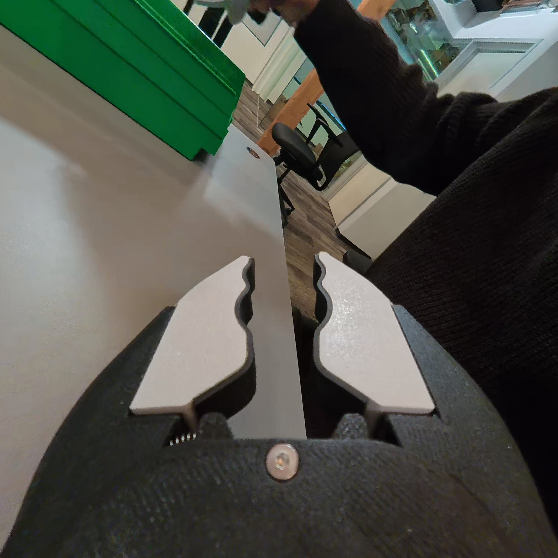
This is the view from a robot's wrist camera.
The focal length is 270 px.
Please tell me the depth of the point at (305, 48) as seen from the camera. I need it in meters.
Approximately 0.386 m.

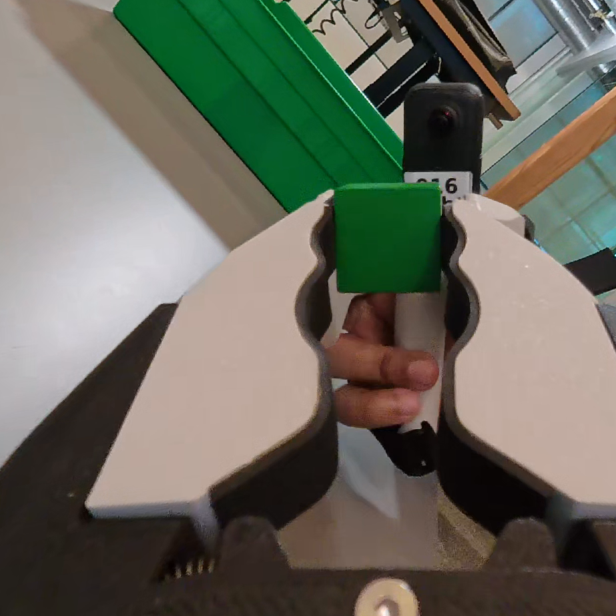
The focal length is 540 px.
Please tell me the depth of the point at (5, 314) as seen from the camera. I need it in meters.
Approximately 0.200 m.

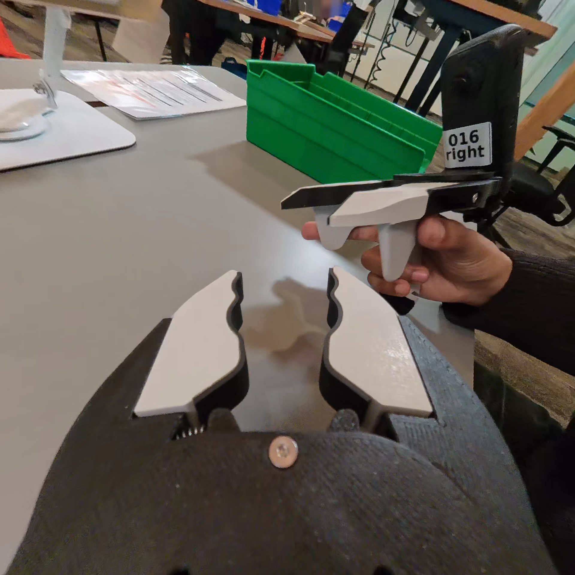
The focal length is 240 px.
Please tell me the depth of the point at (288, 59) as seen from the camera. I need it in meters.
Approximately 2.571 m.

